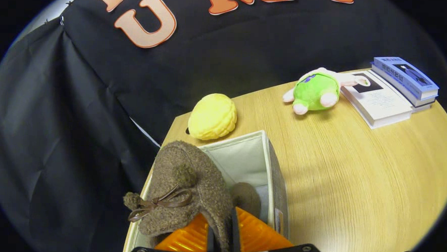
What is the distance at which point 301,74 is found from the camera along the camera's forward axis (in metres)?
0.610

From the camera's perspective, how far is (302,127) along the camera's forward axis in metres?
0.401

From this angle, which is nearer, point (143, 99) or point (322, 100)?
point (322, 100)

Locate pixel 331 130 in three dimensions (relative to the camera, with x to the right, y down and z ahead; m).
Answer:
(0.270, 0.006, 0.352)

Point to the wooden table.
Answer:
(364,190)

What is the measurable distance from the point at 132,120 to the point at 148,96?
0.742 feet

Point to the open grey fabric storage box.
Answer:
[271, 169]

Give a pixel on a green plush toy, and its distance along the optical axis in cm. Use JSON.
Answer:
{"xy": [317, 91], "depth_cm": 34.5}

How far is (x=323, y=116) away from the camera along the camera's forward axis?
0.392m

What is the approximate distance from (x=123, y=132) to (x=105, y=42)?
22.35 inches

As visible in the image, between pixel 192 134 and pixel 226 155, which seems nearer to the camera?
pixel 226 155

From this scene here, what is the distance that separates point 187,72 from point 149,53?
21.0cm

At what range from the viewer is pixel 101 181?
608mm

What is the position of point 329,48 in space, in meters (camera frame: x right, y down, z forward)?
(0.424, -0.373, 0.496)

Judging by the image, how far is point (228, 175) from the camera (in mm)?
288

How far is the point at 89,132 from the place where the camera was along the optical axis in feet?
2.043

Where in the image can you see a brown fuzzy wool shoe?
(185,190)

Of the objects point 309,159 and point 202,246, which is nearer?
point 202,246

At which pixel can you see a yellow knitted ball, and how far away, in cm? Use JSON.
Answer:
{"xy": [211, 117], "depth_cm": 46.2}

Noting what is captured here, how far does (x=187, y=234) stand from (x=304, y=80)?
0.443 m

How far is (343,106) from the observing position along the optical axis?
379 mm

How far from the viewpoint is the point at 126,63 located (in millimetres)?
654
